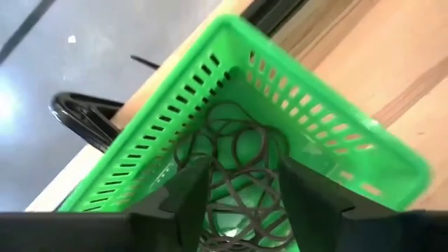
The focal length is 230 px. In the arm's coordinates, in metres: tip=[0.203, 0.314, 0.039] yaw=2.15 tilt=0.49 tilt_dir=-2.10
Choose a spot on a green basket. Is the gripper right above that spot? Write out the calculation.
Green basket: pixel (235, 68)
Spot straight below the gripper: (255, 162)
Offset right in the picture ≈ -0.010 m
Offset up in the picture ≈ 0.059 m
Picture right, in the arm's axes = (cos(yaw), sin(yaw)) = (cos(2.15), sin(2.15)) = (-0.547, 0.837)
Picture up, in the arm's axes = (-sin(yaw), cos(yaw)) = (-0.837, -0.547)
Move = offset right × picture right + offset up × picture up = -0.010 × (-0.547, 0.837) + 0.059 × (-0.837, -0.547) = (-0.044, -0.041) m
Goal = tip + move = (0.203, 0.314) + (-0.044, -0.041) = (0.159, 0.273) m
Length of the move = √((-0.044)² + (-0.041)²) = 0.060 m
Lined up (within 0.02 m)? 0.060 ≥ 0.02, so no
